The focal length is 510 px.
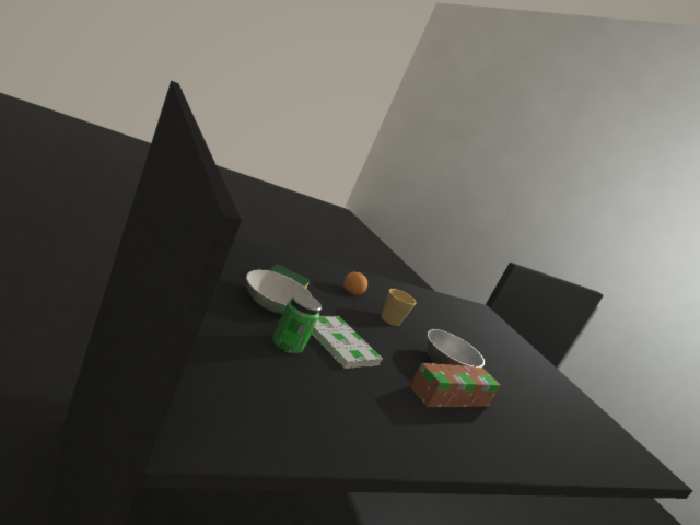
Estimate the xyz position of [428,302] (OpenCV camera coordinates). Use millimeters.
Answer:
(267, 136, 1737)

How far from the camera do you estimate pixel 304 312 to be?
1012 mm

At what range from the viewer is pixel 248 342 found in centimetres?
101.5

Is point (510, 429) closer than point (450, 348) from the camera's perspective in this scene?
Yes

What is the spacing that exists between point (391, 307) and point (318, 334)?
0.312 m

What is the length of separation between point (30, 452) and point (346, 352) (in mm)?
1033

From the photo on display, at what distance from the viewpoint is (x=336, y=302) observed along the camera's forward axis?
4.573 ft

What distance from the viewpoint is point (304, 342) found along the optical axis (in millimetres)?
1047

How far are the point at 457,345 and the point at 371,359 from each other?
1.124ft

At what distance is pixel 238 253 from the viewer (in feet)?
4.648

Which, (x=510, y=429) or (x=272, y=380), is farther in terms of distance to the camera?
(x=510, y=429)

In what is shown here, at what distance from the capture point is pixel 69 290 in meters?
2.251

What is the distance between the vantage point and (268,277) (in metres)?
1.267

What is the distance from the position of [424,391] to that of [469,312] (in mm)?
795

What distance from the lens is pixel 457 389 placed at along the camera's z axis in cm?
111.1

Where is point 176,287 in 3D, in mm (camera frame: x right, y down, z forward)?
(-213, 30, 623)

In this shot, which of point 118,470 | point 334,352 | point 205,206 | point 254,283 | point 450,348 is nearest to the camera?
point 205,206

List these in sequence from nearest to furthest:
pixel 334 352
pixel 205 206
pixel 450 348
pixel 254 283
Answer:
pixel 205 206 → pixel 334 352 → pixel 254 283 → pixel 450 348

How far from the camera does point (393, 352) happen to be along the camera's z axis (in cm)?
125.8

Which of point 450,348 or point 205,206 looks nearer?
point 205,206

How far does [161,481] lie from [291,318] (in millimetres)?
420

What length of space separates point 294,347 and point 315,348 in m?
0.085

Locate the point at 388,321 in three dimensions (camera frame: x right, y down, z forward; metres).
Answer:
(0.108, 0.163, 1.413)
